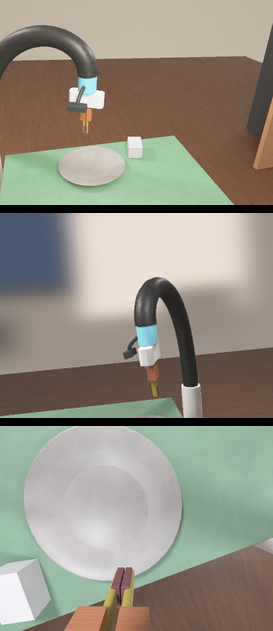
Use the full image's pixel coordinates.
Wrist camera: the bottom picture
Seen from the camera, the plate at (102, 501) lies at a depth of 249 millimetres.
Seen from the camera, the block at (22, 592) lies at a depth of 232 millimetres.
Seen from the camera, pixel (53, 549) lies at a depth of 253 millimetres.
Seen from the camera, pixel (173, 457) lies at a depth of 239 millimetres.
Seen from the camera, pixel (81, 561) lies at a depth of 263 millimetres.
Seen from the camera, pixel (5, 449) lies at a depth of 231 millimetres.
